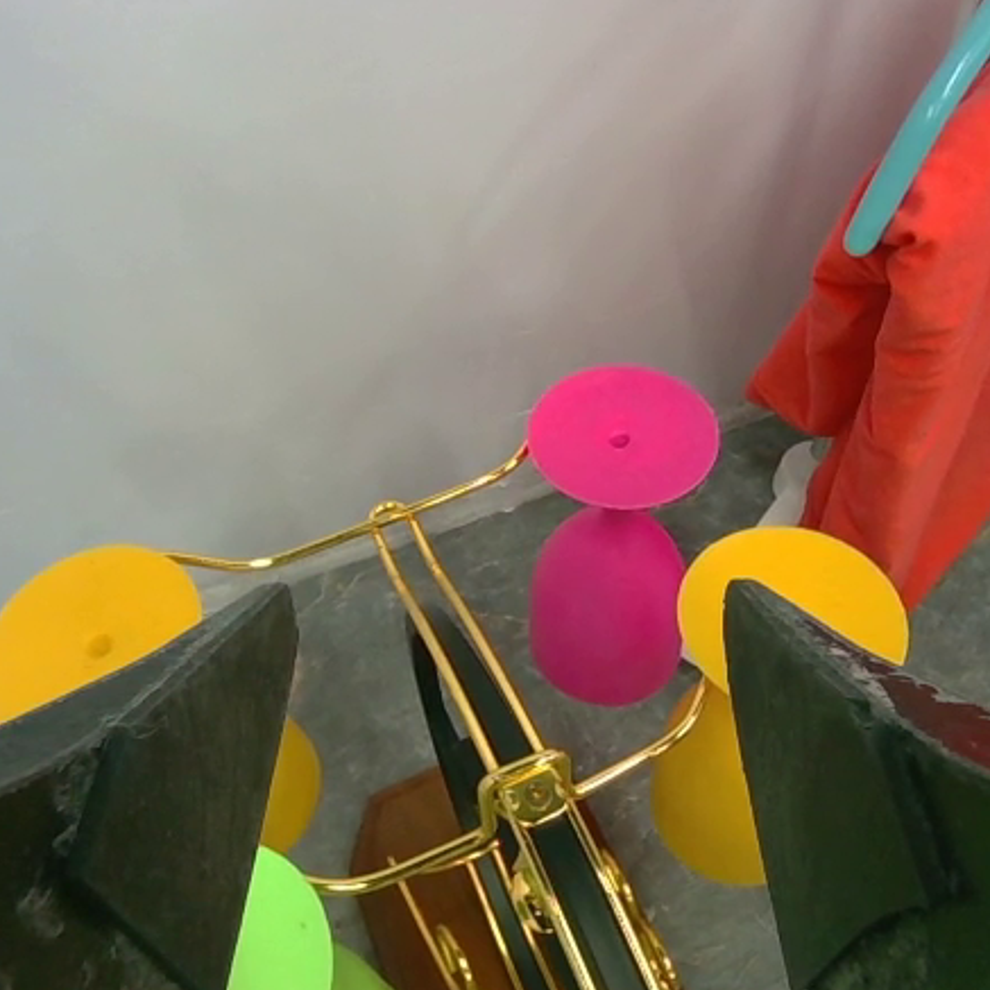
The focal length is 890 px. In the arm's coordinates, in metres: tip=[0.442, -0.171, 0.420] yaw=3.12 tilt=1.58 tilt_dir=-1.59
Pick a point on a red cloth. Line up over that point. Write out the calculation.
Red cloth: pixel (936, 347)
Where the gripper would land: (530, 828)
Gap right in the picture ≈ 0.154 m
Gap up in the picture ≈ 0.167 m
Picture right, in the arm's axes = (cos(yaw), sin(yaw)) = (cos(3.12), sin(3.12)) = (-1.000, 0.022)
Picture up, in the arm's axes = (-sin(yaw), cos(yaw)) = (-0.022, -1.000)
Move = gap right × picture right + gap up × picture up = 0.154 × (-1.000, 0.022) + 0.167 × (-0.022, -1.000) = (-0.158, -0.164) m
Goal = tip + move = (0.442, -0.171) + (-0.158, -0.164) = (0.284, -0.335) m
Distance to move = √((-0.158)² + (-0.164)²) = 0.228 m
Already lined up (within 0.02 m)? 0.228 ≥ 0.02, so no
